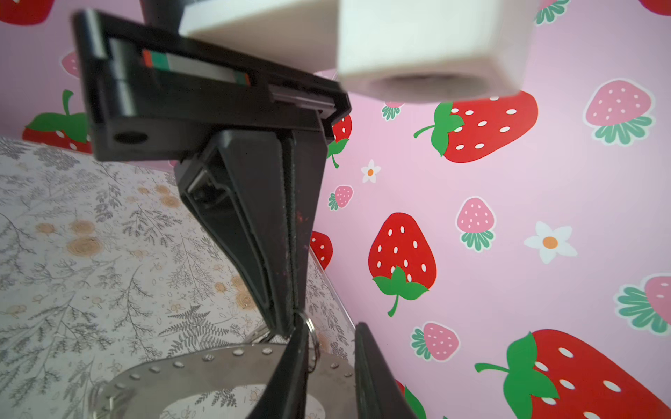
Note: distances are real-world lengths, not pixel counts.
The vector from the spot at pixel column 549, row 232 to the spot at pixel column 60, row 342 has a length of seventy centimetres.
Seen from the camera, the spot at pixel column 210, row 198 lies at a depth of eleven centimetres.
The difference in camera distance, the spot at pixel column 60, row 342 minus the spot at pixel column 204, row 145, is nineteen centimetres.
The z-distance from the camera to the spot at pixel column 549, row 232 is thirty-nine centimetres.
